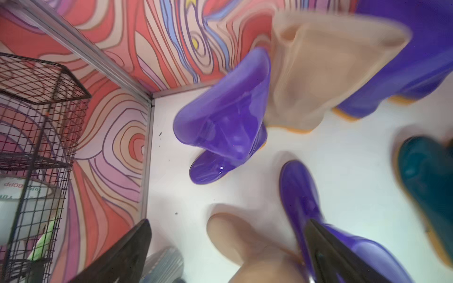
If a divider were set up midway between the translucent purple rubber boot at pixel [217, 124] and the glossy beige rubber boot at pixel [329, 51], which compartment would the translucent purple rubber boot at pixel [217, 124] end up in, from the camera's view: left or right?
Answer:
left
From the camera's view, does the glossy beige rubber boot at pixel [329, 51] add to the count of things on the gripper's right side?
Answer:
yes
